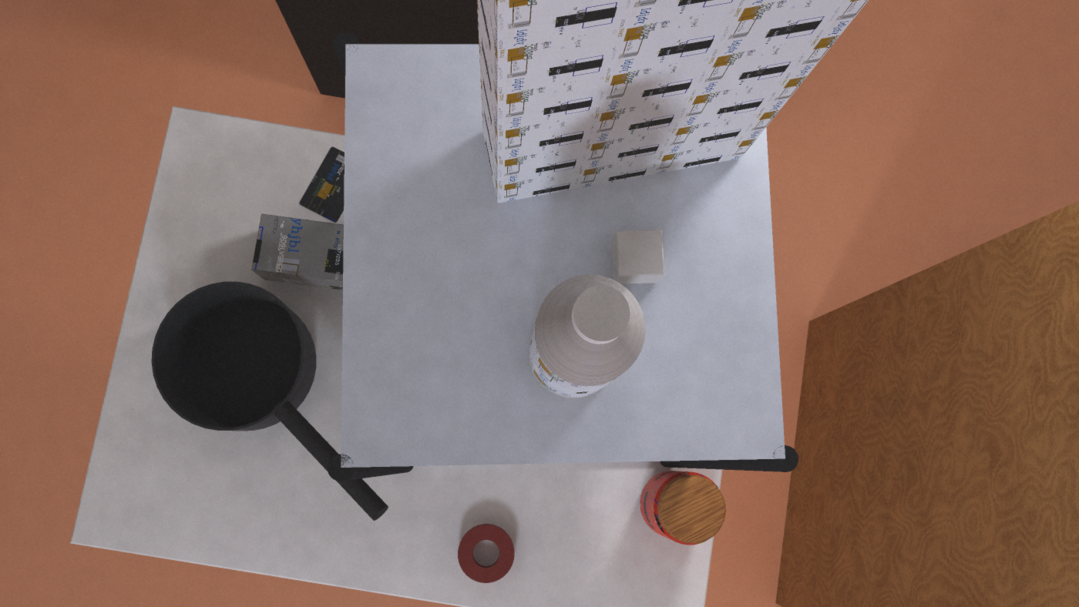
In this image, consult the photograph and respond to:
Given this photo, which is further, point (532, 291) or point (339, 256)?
point (339, 256)

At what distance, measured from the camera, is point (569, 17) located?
1.448 ft

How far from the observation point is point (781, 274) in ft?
6.748

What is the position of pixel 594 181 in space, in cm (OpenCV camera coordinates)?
(4.1, -9.0, 73.0)

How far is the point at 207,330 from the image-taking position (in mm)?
1211

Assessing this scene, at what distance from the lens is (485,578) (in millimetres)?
1164

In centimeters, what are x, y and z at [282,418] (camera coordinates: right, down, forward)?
(-28.9, 12.9, 110.9)

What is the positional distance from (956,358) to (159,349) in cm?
101.8

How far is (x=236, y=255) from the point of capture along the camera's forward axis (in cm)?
123.1

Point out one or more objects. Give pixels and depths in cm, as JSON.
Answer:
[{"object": "box", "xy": [300, 252], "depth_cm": 116.8}]

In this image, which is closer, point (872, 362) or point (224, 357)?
point (224, 357)

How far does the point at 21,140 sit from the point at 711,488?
1666 millimetres

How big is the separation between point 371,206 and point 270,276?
0.509 metres

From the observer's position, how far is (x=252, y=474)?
119.0 centimetres

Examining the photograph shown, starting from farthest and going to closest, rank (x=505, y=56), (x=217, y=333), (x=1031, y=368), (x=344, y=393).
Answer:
(x=217, y=333) > (x=1031, y=368) > (x=344, y=393) > (x=505, y=56)

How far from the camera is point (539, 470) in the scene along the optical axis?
1.205m

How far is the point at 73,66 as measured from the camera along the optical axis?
206.3 centimetres

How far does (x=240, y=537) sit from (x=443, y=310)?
60.4cm
